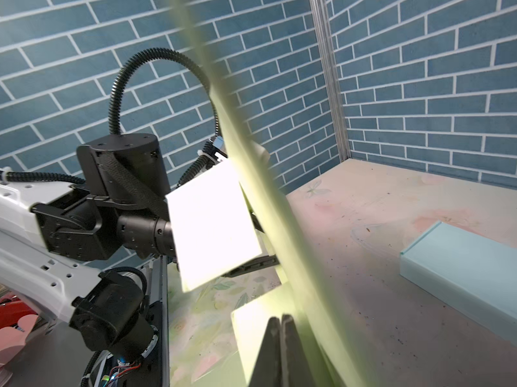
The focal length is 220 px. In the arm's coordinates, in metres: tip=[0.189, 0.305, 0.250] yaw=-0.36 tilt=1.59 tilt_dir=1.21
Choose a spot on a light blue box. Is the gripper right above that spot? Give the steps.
Light blue box: pixel (504, 286)
Where the gripper would land: below the image
Offset right in the image ≈ 0.230 m
Offset up in the image ≈ 0.133 m
Image right, in the arm's axes = (cos(yaw), sin(yaw)) = (cos(-0.36), sin(-0.36)) = (0.936, -0.352)
Image up, in the arm's axes = (-sin(yaw), cos(yaw)) = (0.352, 0.936)
Move = offset right × image right + offset up × image up = 0.230 × (0.936, -0.352) + 0.133 × (0.352, 0.936) = (0.262, 0.044) m
New position = tip + move = (0.189, 0.305) + (0.262, 0.044) = (0.451, 0.349) m
Distance to move = √(0.262² + 0.044²) = 0.266 m
Lined up (within 0.02 m)? 0.266 ≥ 0.02, so no
